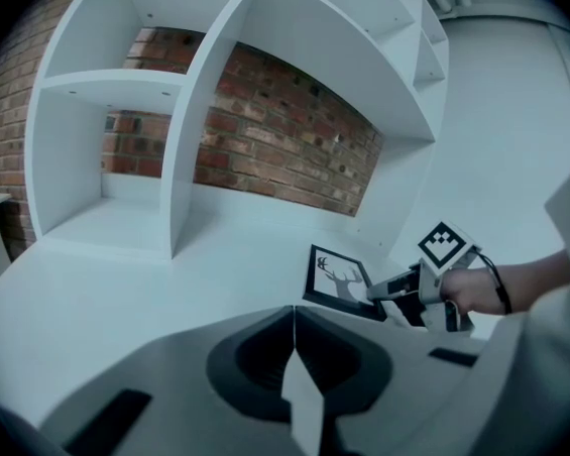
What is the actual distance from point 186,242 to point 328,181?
0.599 m

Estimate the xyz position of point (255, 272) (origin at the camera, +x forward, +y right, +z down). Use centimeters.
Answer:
(25.3, -5.1, 7.7)

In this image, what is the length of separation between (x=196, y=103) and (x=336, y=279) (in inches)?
15.46

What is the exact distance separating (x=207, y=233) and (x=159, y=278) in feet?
0.521

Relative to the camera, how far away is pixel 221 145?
1.415 feet

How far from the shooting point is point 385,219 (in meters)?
0.571

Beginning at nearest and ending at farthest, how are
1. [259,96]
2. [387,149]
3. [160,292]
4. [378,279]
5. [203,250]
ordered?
1. [160,292]
2. [203,250]
3. [378,279]
4. [259,96]
5. [387,149]

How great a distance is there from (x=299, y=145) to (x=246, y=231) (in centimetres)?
38.0

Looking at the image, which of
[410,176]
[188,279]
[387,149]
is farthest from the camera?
[387,149]

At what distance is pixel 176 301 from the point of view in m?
0.154

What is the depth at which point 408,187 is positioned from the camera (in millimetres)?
490

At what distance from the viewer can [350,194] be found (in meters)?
0.748

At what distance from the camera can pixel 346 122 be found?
1.828 feet

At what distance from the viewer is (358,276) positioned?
0.320 metres

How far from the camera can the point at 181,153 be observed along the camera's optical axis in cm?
18.5

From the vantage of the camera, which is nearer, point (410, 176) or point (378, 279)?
point (378, 279)

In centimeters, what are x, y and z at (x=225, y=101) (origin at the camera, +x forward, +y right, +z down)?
(37.4, -18.5, -38.4)

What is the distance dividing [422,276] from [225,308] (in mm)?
265

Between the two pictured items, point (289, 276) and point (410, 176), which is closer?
point (289, 276)

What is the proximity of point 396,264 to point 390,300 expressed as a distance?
1.231 ft

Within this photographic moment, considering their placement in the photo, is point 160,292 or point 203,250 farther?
point 203,250

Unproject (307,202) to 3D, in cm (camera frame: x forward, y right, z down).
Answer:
(65.9, 9.7, -11.4)

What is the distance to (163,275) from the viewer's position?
0.179m
